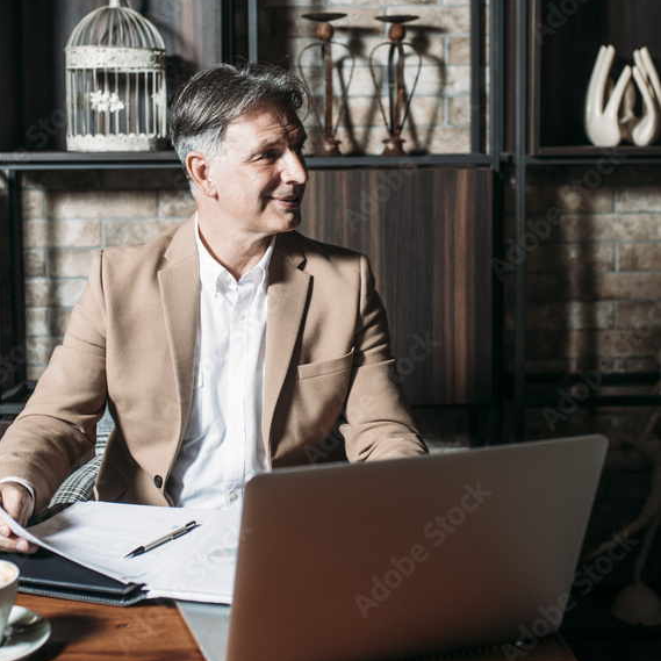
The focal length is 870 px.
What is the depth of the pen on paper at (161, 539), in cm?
112.8
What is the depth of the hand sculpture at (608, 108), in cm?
243.0
